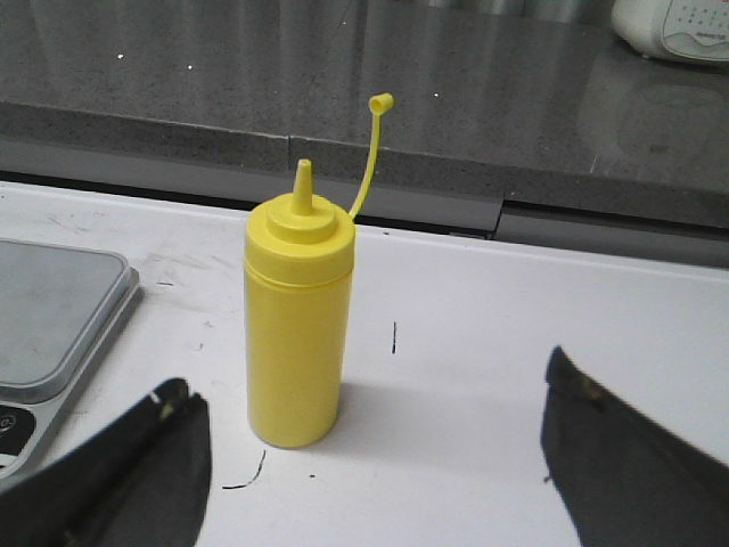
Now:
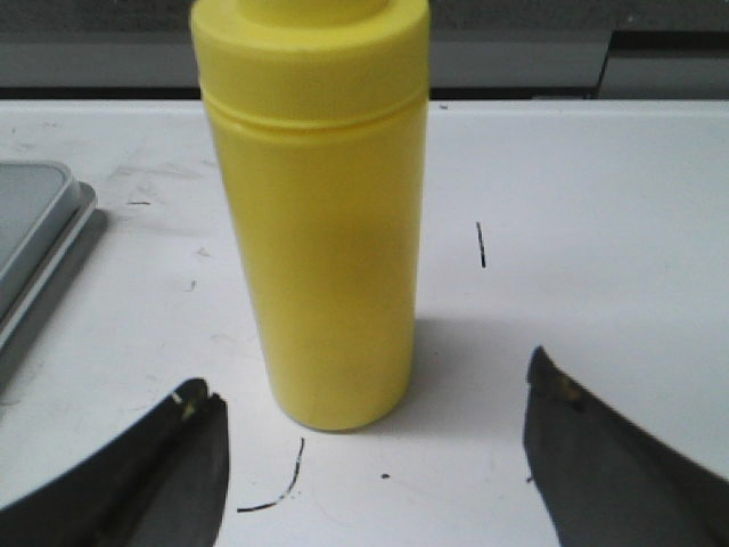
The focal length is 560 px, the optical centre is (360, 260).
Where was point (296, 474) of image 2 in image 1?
[259, 470]
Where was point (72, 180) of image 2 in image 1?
[128, 267]
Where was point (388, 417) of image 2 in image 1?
[318, 442]
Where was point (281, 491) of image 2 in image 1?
[250, 479]
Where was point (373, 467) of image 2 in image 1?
[305, 470]
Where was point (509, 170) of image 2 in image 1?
[423, 286]
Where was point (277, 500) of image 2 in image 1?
[246, 484]
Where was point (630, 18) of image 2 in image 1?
[513, 193]
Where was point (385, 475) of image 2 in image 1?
[312, 475]
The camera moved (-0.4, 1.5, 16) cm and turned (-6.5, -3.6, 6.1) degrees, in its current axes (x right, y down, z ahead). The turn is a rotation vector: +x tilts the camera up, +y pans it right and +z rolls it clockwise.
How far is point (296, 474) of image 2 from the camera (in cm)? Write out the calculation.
Same point in image 1: (259, 470)
Lens distortion: small
Without the rotation = (259, 470) rotated by (6.5, 3.6, -6.1) degrees = (316, 406)
Parallax in y = 406 - 474 = -68 px
Pixels from centre = 406 - 260 = 146 px
Depth = (focal length * move down - pixels from centre * move ahead) / parallax = (560 * 1.5 - 146 * 16) / (-68) = (840 - 2336) / (-68) = -1496 / (-68) = 22.0 cm
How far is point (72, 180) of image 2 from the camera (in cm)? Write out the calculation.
Same point in image 1: (128, 267)
Lens distortion: small
Without the rotation = (128, 267) rotated by (6.5, 3.6, -6.1) degrees = (166, 226)
Parallax in x = 166 - 72 = 94 px
Pixels from centre = 166 - 360 = -194 px
Depth = (focal length * move right - pixels from centre * move ahead) / parallax = (560 * (-0.4) - (-194) * 16) / 94 = (-224 - (-3104)) / 94 = 2880 / 94 = 30.6 cm
